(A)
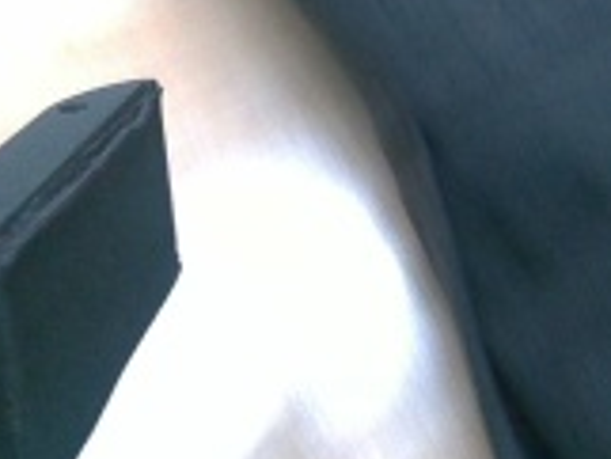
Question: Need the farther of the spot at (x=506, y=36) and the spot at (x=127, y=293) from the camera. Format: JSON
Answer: {"estimate": "spot at (x=506, y=36)"}

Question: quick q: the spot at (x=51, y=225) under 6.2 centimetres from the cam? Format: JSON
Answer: {"estimate": false}

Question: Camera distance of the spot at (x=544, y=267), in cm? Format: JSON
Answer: {"estimate_cm": 16}

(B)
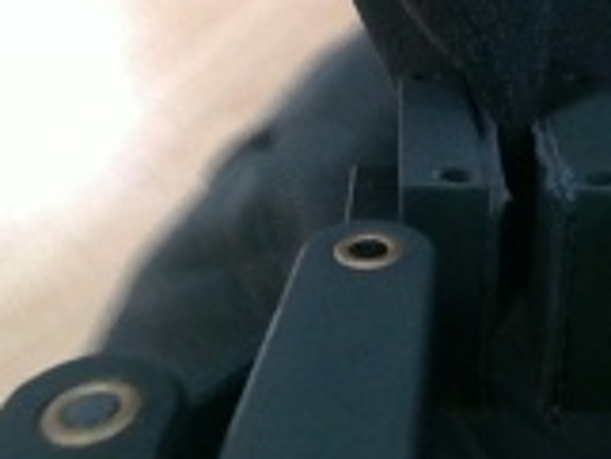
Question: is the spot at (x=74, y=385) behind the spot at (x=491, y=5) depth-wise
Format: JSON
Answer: {"estimate": false}

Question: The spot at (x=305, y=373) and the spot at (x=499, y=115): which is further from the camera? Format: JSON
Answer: {"estimate": "spot at (x=499, y=115)"}

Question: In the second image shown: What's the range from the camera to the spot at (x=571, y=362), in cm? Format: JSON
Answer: {"estimate_cm": 8}

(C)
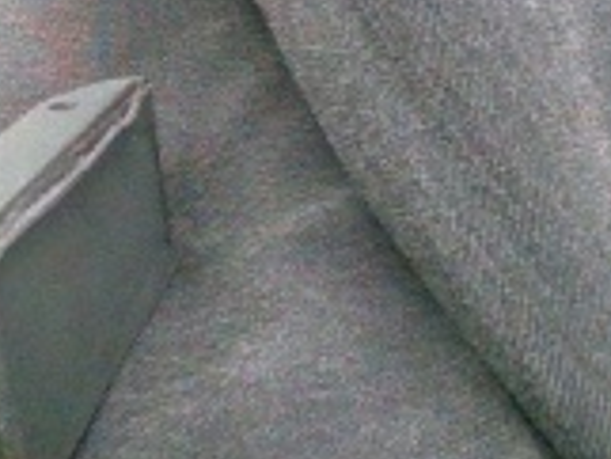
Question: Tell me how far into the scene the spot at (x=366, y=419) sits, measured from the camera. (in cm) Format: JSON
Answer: {"estimate_cm": 9}

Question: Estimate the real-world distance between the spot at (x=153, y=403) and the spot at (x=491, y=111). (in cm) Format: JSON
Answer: {"estimate_cm": 5}

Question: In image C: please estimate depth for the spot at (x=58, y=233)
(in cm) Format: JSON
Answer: {"estimate_cm": 8}

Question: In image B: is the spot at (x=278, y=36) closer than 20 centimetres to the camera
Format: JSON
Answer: {"estimate": false}

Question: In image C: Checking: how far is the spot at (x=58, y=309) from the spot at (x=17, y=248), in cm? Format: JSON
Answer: {"estimate_cm": 1}

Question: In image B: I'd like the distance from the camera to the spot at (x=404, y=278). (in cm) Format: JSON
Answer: {"estimate_cm": 7}

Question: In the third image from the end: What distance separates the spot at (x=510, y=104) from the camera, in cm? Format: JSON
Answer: {"estimate_cm": 17}

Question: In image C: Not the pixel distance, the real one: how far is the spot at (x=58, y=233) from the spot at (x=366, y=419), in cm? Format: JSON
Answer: {"estimate_cm": 4}

